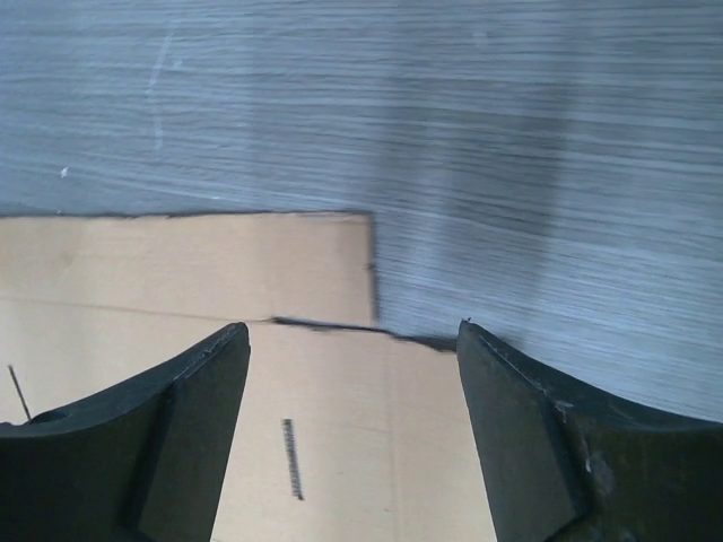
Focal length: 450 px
Checking: how far is point (70, 105) from point (616, 372), in mm? Digits only.
312

What's the distance from my viewpoint to point (50, 67), in mm? Digits only.
247

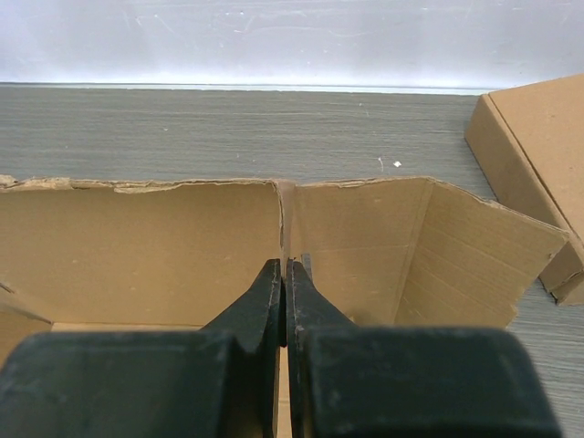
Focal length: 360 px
Checking: how far is point (546, 57) from point (245, 331), in mm? Digits only.
477

What's the distance from my viewpoint to point (551, 59), in mm? Digits only.
392

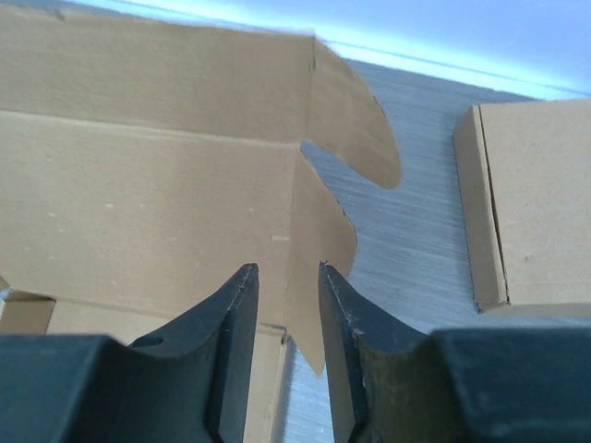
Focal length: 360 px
Checking: how far is point (249, 23) from point (584, 185), in mm? Digits only.
396

What's the distance from my viewpoint to point (567, 161), in mm? Digits only.
314

